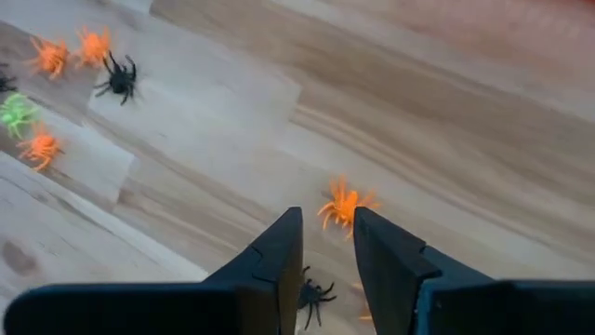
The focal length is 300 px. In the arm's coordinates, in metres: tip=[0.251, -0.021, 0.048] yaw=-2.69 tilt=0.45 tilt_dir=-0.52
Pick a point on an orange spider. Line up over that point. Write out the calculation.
Orange spider: pixel (343, 204)
Spot straight below the gripper: (352, 203)
Offset right in the picture: about -0.005 m
Offset up in the picture: about -0.001 m
Picture right, in the arm's axes = (cos(yaw), sin(yaw)) = (cos(-2.69), sin(-2.69)) = (-0.900, -0.436)
Picture up, in the arm's axes = (-sin(yaw), cos(yaw)) = (0.436, -0.900)
Move = offset right * picture right + offset up * picture up = -0.005 * (-0.900, -0.436) + (-0.001) * (0.436, -0.900) = (0.004, 0.003) m
New position = tip + move = (0.251, -0.021) + (0.004, 0.003) = (0.255, -0.018) m
Distance to move = sqrt(0.004^2 + 0.003^2) = 0.005 m
Already lined up (within 0.02 m)? 0.005 < 0.02, so yes
